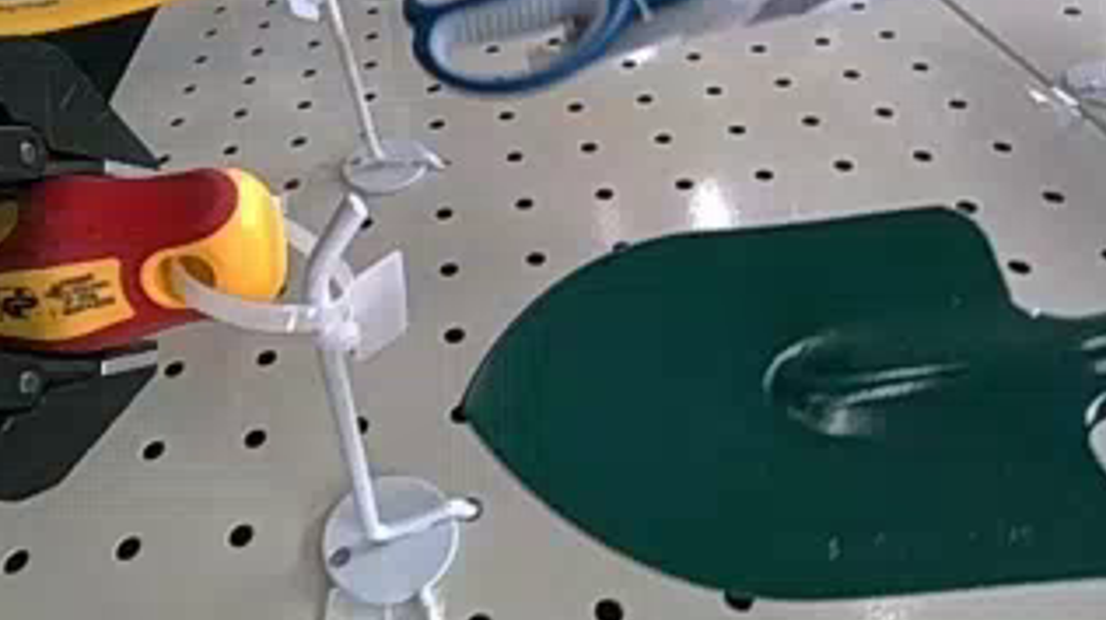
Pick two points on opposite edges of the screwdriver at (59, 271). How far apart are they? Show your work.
Physical size ≈ 2.8 cm
Endpoints: (55, 176), (64, 348)
Size in pixels = sqrt((64 - 55)^2 + (348 - 176)^2) = 172 px
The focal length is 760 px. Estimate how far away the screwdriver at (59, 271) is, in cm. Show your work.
Depth = focal length * physical size / size in pixels = 760 * 2.8 / 172 = 12.4 cm
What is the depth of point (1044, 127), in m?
0.281
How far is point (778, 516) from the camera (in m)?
0.106
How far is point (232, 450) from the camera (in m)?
0.211
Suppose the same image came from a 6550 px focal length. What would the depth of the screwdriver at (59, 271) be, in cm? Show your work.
Depth = focal length * physical size / size in pixels = 6550 * 2.8 / 172 = 106.6 cm
